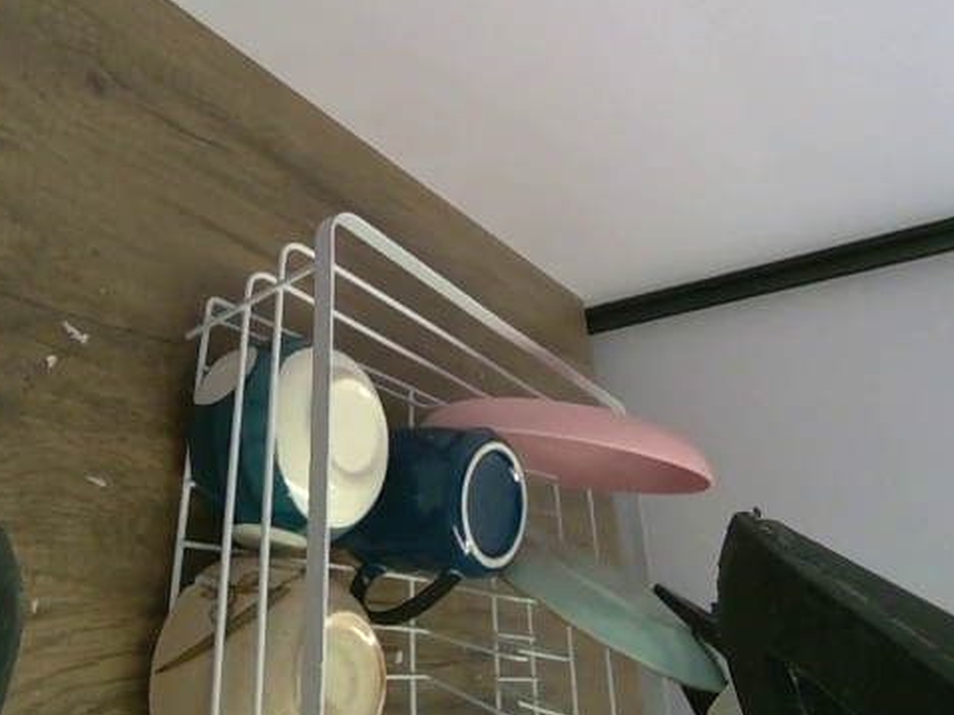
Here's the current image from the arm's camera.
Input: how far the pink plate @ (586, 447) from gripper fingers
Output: 410 mm
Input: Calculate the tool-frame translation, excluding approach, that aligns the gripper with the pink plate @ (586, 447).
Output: right by 136 mm, down by 218 mm
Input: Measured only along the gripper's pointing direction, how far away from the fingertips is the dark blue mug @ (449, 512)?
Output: 253 mm
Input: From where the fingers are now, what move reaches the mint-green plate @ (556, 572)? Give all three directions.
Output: right by 112 mm, down by 271 mm, forward by 270 mm
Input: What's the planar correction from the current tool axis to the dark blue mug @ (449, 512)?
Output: right by 45 mm, down by 211 mm
